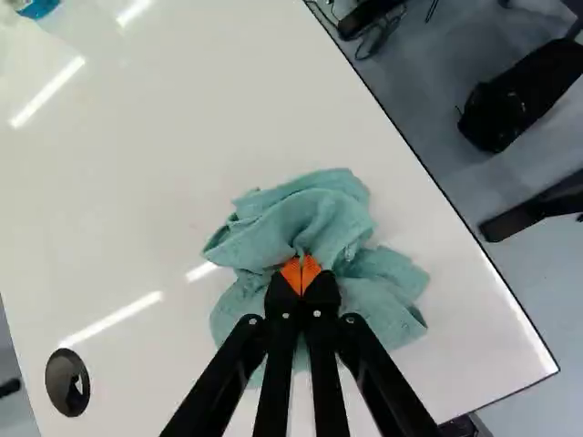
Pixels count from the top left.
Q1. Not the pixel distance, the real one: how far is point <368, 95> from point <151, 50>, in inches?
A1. 11.4 inches.

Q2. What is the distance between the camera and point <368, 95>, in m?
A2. 0.221 metres.

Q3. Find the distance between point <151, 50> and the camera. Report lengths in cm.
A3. 28.1 centimetres.

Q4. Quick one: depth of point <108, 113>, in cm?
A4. 28.5 centimetres.

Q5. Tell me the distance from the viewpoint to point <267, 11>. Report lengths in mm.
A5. 253 millimetres.

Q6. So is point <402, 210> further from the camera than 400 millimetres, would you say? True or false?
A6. False.

